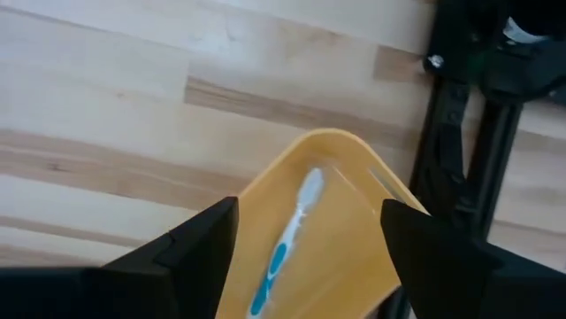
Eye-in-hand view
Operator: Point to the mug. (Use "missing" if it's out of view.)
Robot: missing
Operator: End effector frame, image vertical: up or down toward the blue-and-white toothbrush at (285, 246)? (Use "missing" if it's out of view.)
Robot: Down
